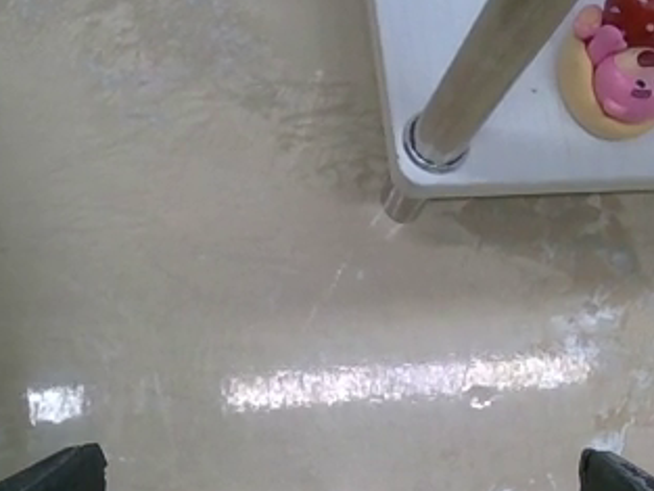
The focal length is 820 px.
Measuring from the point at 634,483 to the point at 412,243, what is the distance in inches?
12.25

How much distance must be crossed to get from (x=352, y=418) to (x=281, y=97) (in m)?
0.171

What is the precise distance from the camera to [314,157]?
430mm

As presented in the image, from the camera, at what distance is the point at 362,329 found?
1.325 ft

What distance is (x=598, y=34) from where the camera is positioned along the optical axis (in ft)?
1.197

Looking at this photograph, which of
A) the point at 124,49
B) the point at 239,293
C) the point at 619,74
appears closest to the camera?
the point at 619,74

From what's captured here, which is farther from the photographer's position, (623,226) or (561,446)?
(623,226)

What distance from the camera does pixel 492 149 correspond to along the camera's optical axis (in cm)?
37.3

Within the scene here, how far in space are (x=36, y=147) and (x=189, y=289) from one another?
0.329 ft

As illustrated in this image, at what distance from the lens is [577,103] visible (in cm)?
37.7

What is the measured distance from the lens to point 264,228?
0.413 meters

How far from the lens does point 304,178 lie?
0.425 metres

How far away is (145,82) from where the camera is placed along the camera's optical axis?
428 mm

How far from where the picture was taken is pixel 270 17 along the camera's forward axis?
17.80 inches

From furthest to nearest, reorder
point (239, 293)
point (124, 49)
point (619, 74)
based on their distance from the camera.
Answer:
point (124, 49) → point (239, 293) → point (619, 74)

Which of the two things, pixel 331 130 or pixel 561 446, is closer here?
pixel 561 446

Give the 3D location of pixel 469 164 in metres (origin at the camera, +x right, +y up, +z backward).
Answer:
(0.064, 0.036, -0.368)

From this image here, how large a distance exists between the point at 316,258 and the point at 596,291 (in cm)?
15.2

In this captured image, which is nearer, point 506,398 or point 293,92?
point 506,398

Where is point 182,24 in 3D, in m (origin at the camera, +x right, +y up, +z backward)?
(-0.074, 0.114, -0.442)

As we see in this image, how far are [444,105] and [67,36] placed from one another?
208 mm

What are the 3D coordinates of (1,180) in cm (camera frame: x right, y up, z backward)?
(-15.3, 3.0, -39.9)

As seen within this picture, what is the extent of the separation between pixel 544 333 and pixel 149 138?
224 millimetres
